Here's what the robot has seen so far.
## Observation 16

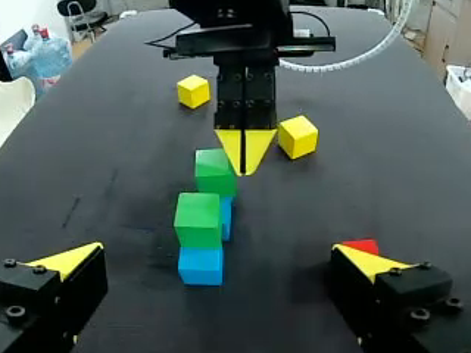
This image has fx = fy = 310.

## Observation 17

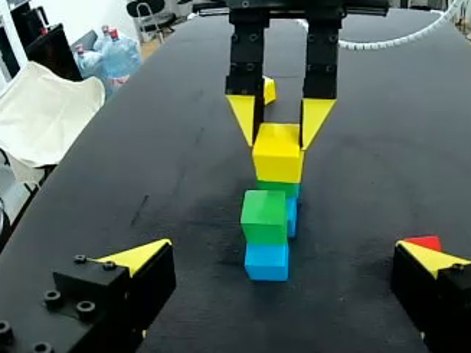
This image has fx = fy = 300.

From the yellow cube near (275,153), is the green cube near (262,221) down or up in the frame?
down
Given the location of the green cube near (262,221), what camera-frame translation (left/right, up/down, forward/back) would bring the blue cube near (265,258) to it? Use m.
0.001 m left, then 0.031 m up, then 0.005 m back
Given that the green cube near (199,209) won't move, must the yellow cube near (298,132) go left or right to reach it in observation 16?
left
